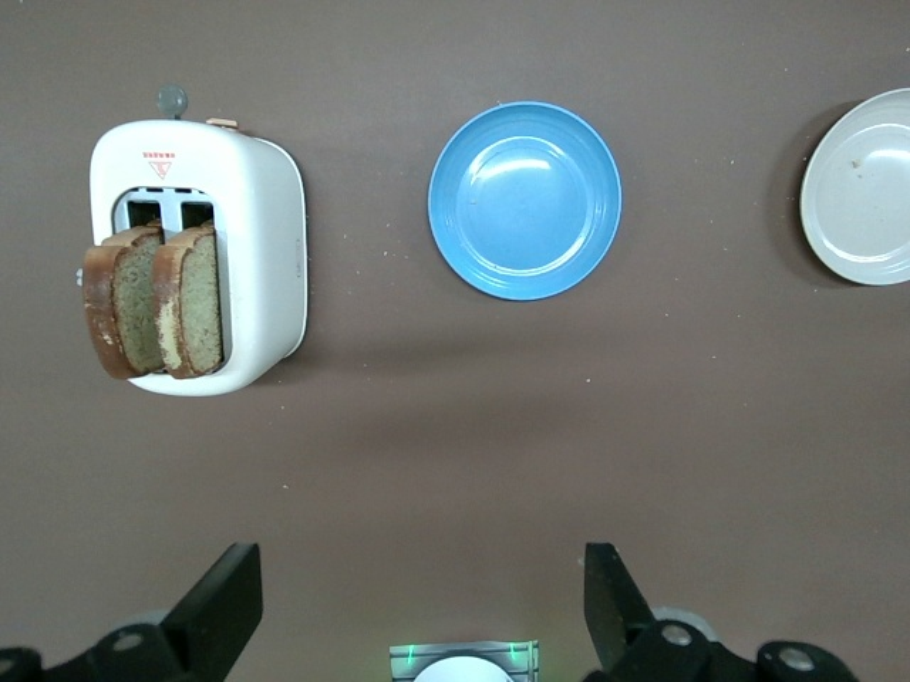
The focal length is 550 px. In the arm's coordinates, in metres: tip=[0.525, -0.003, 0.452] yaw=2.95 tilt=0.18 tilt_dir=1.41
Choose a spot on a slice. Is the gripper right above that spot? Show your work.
Slice: pixel (118, 297)
Where the gripper would land: (448, 294)
Gap right in the image ≈ -0.223 m
Gap up in the image ≈ 0.041 m
Image right, in the arm's axes = (cos(yaw), sin(yaw)) = (cos(2.95), sin(2.95)) = (-0.982, 0.190)
Image up, in the arm's axes = (-sin(yaw), cos(yaw)) = (-0.190, -0.982)
Move = gap right × image right + gap up × image up = -0.223 × (-0.982, 0.190) + 0.041 × (-0.190, -0.982) = (0.211, -0.083) m
Target = tip + move = (0.525, -0.003) + (0.211, -0.083) = (0.736, -0.086) m
Distance to move = √(0.211² + (-0.083)²) = 0.227 m
Lined up (within 0.02 m)? 0.227 ≥ 0.02, so no
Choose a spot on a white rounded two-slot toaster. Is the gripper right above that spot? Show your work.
White rounded two-slot toaster: pixel (181, 174)
Where the gripper would land: (448, 294)
Gap right in the image ≈ -0.200 m
Gap up in the image ≈ 0.125 m
Image right, in the arm's axes = (cos(yaw), sin(yaw)) = (cos(2.95), sin(2.95)) = (-0.982, 0.190)
Image up, in the arm's axes = (-sin(yaw), cos(yaw)) = (-0.190, -0.982)
Move = gap right × image right + gap up × image up = -0.200 × (-0.982, 0.190) + 0.125 × (-0.190, -0.982) = (0.173, -0.161) m
Target = tip + move = (0.525, -0.003) + (0.173, -0.161) = (0.698, -0.164) m
Distance to move = √(0.173² + (-0.161)²) = 0.236 m
Lined up (within 0.02 m)? 0.236 ≥ 0.02, so no
